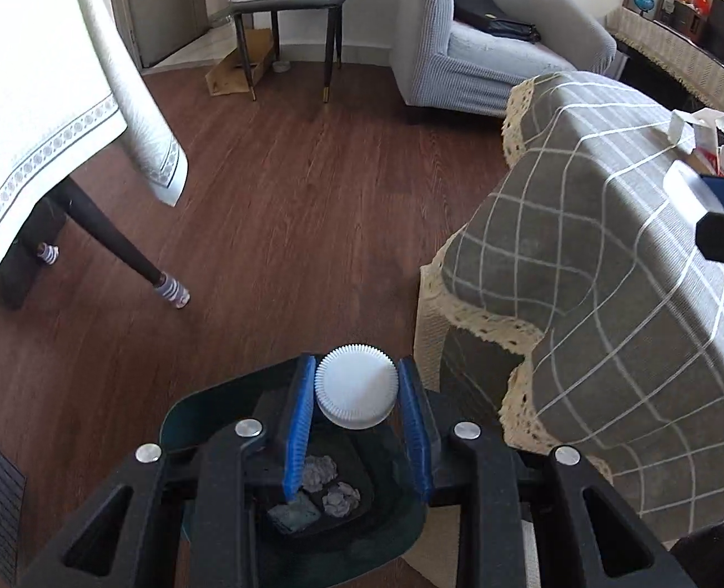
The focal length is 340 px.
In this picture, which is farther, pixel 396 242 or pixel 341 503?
pixel 396 242

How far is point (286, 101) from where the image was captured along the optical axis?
3.745 ft

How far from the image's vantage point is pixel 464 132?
1.076 m

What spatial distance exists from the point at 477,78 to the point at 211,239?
890 millimetres

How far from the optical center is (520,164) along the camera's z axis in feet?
0.713

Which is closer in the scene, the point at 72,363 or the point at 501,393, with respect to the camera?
the point at 501,393

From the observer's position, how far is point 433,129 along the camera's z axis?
1.071m

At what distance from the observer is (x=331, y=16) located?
0.872 meters

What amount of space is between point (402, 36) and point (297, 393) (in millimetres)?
1183

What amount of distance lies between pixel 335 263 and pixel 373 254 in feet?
0.293

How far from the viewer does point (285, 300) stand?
0.691m

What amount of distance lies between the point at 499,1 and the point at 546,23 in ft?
0.798

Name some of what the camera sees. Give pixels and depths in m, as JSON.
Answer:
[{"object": "white ribbed cap", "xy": [356, 386], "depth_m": 0.118}, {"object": "dark green bin", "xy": [204, 410], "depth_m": 0.326}]

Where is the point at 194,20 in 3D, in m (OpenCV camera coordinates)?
(-1.203, -1.952, 1.633)

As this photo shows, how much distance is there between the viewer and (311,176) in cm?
89.8

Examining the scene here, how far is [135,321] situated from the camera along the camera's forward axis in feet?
2.083

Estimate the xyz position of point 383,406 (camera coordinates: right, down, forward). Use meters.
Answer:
(0.008, 0.039, 0.115)
